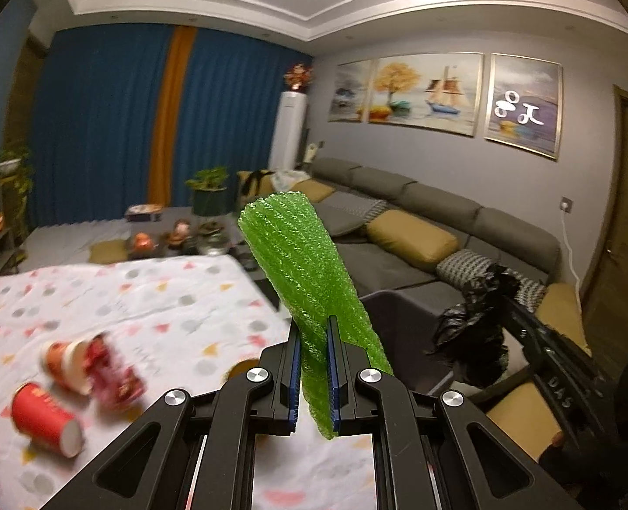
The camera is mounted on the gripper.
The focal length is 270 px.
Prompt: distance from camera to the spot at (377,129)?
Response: ~2.44 m

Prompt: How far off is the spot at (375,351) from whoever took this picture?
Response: ~0.12 m

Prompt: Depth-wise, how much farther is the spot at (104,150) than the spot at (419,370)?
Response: ~1.67 m

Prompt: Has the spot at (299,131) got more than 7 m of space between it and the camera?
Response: nope

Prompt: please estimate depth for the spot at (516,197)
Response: ~1.44 m

